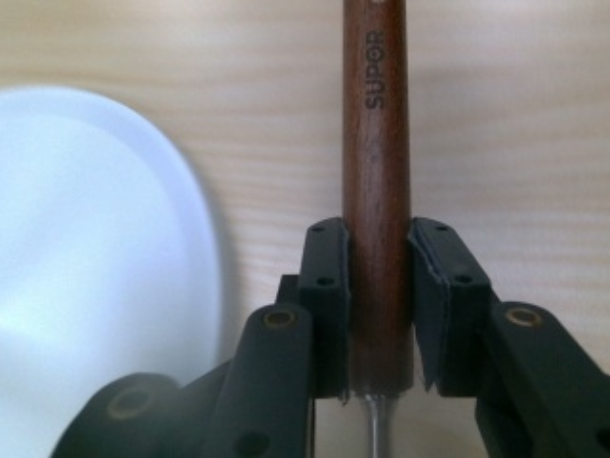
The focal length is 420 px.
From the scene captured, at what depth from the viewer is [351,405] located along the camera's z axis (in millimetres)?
129

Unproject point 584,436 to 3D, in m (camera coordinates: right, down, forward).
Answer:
(0.031, 0.023, 0.044)

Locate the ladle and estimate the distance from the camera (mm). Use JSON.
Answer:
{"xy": [376, 191], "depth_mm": 92}

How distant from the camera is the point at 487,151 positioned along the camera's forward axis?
5.64 inches

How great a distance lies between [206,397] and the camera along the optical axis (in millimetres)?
64

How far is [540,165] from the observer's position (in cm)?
13.7

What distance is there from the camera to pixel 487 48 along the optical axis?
0.155 meters

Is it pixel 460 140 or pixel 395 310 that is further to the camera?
pixel 460 140

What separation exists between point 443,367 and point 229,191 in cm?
11.2

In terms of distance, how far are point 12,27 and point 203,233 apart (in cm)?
17.6

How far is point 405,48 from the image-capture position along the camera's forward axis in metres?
0.098

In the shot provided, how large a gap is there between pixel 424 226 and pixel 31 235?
0.479 feet

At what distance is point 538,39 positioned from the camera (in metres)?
0.151

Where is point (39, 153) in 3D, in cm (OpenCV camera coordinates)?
(-10.6, -3.0, 17.4)

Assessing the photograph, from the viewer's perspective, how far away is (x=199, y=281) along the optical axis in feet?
0.460

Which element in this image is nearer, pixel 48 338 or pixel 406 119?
pixel 406 119

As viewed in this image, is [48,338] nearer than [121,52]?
Yes

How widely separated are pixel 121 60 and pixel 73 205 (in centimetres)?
8.0
